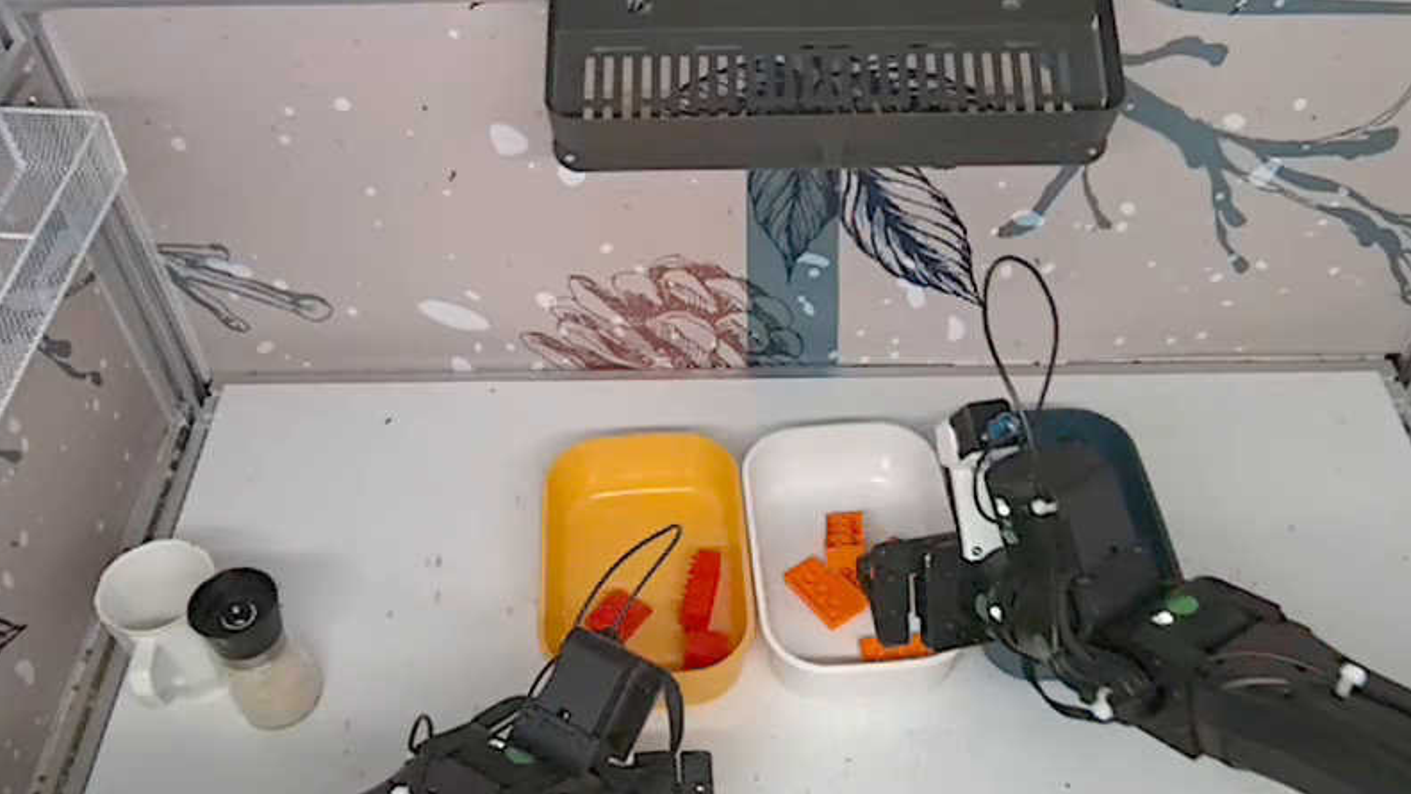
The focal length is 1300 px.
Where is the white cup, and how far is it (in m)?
(145, 595), 0.958 m
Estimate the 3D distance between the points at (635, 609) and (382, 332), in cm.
40.8
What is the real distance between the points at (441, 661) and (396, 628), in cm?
5.9
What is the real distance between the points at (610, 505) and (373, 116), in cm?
37.7
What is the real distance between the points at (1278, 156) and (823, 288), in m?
0.407
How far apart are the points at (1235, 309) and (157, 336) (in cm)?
101.0
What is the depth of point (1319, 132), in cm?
109.4
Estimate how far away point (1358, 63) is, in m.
1.034
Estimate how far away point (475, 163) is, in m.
1.096
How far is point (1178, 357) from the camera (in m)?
1.276
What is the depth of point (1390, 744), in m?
0.536
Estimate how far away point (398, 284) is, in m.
1.204
